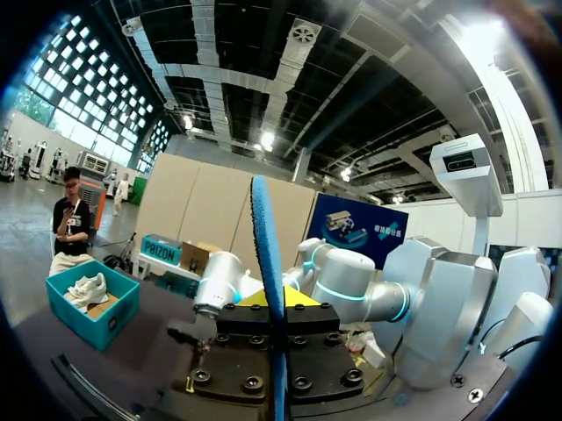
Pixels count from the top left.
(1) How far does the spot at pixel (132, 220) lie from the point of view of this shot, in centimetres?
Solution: 440.0 centimetres.
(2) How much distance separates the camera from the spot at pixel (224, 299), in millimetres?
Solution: 385 millimetres.
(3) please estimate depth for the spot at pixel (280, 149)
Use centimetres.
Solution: 784.4 centimetres.
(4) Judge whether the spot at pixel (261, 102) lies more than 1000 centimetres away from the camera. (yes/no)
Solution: No.
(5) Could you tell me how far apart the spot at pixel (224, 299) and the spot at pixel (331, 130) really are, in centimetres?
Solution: 607.0 centimetres.
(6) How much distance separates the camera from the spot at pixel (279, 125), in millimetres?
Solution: 6447 millimetres.
